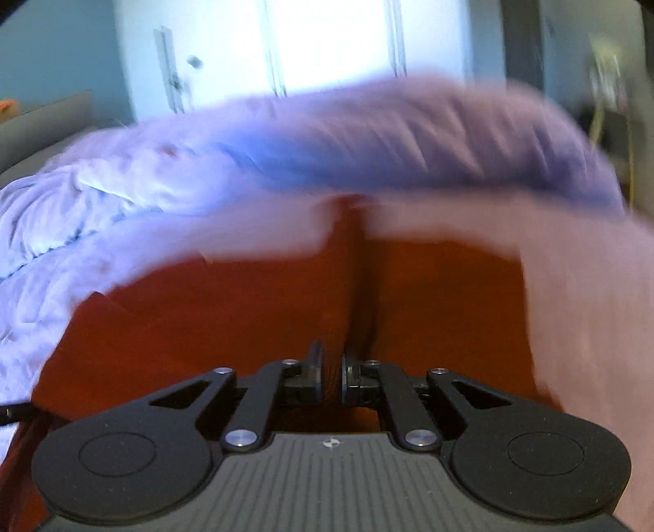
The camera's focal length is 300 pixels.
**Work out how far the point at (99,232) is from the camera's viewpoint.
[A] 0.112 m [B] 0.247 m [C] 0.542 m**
[C] 0.542 m

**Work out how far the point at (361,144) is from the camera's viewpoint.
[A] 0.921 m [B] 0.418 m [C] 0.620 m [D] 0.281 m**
[B] 0.418 m

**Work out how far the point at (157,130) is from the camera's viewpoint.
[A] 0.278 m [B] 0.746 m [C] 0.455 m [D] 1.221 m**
[B] 0.746 m

